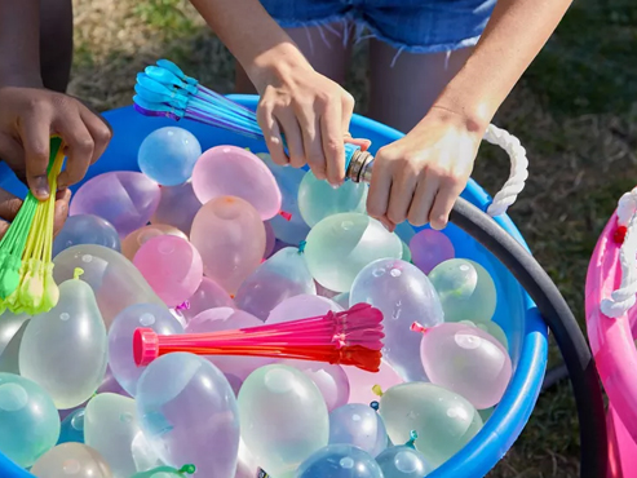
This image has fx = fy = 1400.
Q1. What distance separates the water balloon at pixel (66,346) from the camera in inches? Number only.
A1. 36.5

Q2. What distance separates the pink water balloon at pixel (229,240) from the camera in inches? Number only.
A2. 40.6

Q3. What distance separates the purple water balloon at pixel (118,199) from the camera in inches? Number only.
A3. 42.4

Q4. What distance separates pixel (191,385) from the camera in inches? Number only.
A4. 34.9

